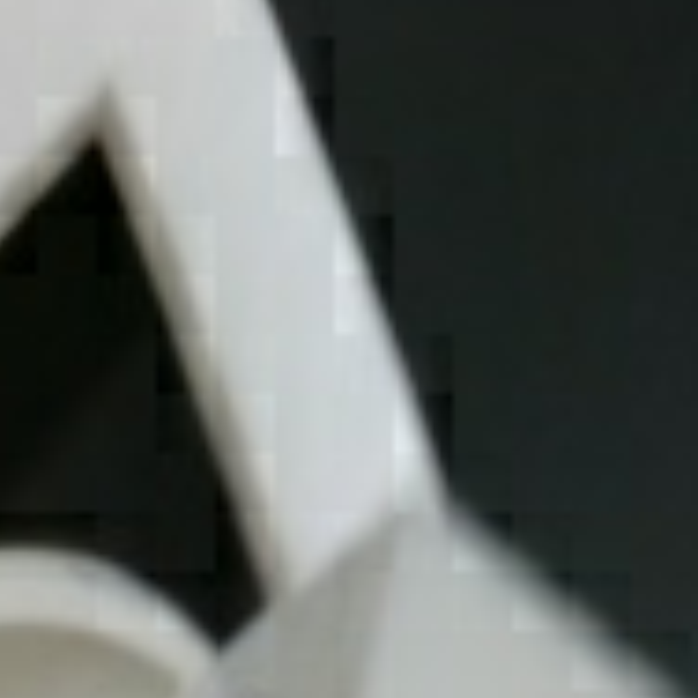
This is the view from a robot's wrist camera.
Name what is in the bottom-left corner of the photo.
a pale object with a curved rim
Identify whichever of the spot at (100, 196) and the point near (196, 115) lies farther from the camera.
the spot at (100, 196)
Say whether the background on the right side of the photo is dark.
Yes, the background on the right side is dark.
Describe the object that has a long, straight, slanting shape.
a white bar
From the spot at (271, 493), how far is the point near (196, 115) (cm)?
2.9 centimeters
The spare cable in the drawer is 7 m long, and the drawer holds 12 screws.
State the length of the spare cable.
The spare cable is 7 m long.
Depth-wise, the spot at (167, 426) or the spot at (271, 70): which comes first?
the spot at (271, 70)
